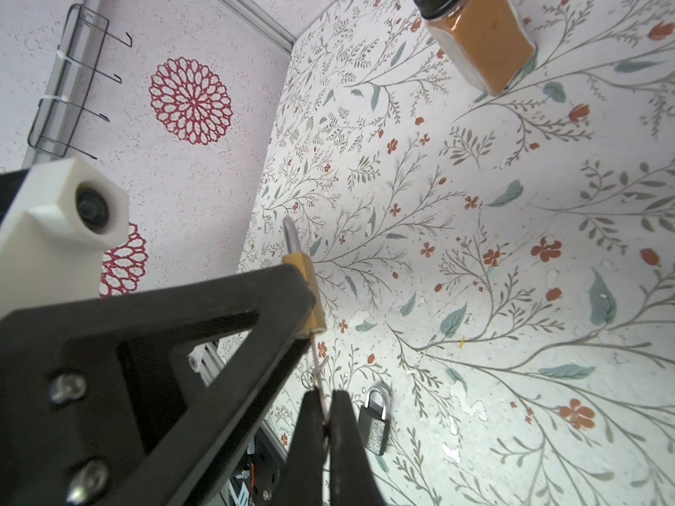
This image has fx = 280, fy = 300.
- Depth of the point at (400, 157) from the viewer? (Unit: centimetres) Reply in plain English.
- Its depth is about 32.5cm.
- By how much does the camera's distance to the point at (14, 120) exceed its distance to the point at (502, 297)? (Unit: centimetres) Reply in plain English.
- My estimate is 23.0cm.
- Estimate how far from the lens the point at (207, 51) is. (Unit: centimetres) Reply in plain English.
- I'd say 62.3cm.
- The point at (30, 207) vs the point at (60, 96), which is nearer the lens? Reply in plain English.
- The point at (30, 207) is the nearer one.
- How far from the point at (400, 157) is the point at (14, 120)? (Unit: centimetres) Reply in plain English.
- Around 63.3cm, point to point.
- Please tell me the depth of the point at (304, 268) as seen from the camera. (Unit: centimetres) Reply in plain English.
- 9.1cm.
